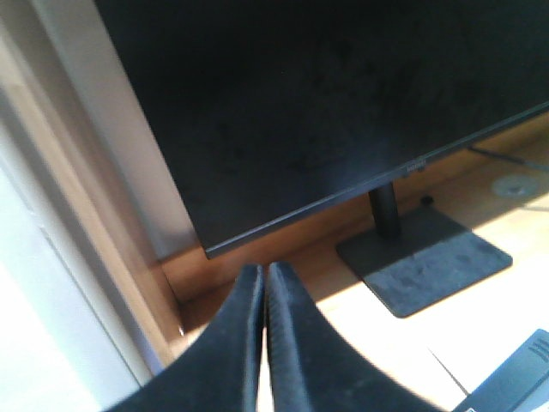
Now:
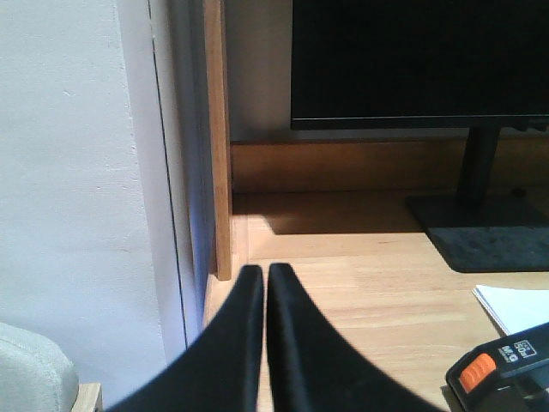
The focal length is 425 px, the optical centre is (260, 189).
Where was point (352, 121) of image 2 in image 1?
[261, 230]
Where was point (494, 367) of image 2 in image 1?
out of view
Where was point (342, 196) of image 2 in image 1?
hidden
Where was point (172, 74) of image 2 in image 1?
[74, 243]
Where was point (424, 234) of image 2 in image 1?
[362, 284]
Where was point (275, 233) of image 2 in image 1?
hidden
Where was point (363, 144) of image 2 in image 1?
hidden
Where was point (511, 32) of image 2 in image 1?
[364, 108]
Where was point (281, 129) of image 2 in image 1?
hidden
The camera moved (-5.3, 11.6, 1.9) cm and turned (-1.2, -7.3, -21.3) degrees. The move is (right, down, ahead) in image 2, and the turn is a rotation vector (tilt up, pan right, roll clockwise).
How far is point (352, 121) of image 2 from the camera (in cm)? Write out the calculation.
Same point in image 1: (261, 230)
Lens distortion: small
Corrected for the turn = (261, 230) rotated by (1.2, 7.3, 21.3) degrees = (301, 229)
Disparity in y = 229 - 121 = 108 px
Pixels from centre = 229 - 189 = 40 px
Depth = (focal length × move down - pixels from centre × move ahead) / disparity = (425 × 11.6 - 40 × 1.9) / 108 = (4930 - 76) / 108 = 4854 / 108 = 44.9 cm
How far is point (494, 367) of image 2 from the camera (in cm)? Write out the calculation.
Same point in image 1: out of view, so can't triangulate
Depth ≈ 29.5 cm
